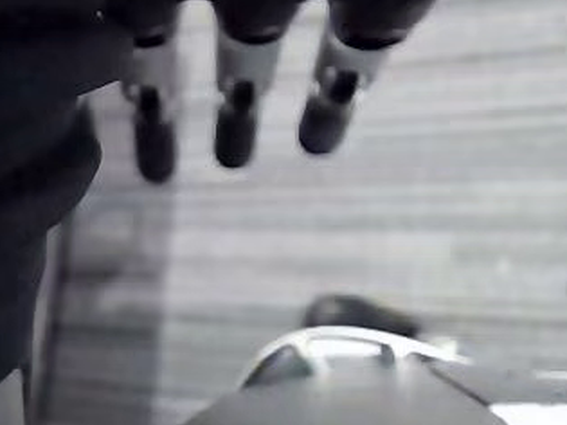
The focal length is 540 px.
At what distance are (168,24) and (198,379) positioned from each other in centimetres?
56.6

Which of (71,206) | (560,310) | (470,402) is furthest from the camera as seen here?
(560,310)

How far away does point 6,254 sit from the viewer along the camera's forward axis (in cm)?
5.8

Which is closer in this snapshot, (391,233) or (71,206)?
(71,206)

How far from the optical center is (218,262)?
63.2cm

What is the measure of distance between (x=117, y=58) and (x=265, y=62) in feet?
0.23

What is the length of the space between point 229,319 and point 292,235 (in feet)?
0.39

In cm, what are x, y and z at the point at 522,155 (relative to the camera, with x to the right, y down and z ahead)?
(23.7, -5.7, 59.2)

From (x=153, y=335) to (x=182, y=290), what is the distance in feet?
0.21

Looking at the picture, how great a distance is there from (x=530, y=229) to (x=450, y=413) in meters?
0.49

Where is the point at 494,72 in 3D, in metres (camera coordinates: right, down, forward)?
(0.215, -0.145, 0.607)

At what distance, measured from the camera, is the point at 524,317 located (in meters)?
0.57

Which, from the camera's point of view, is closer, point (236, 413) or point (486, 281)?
point (236, 413)

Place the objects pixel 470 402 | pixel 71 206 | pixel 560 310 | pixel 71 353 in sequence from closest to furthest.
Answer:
1. pixel 71 206
2. pixel 470 402
3. pixel 560 310
4. pixel 71 353

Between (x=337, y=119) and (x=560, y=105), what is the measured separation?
512 mm

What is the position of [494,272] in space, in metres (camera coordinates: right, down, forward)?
(0.206, 0.060, 0.579)

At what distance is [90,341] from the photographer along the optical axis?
2.122 feet

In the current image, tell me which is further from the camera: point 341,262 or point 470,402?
point 341,262

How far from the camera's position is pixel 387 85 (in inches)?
24.52

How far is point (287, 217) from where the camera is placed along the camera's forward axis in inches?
24.54

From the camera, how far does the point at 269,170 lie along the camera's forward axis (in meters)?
0.64

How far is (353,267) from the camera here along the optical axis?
1.969 feet

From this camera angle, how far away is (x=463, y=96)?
23.96 inches
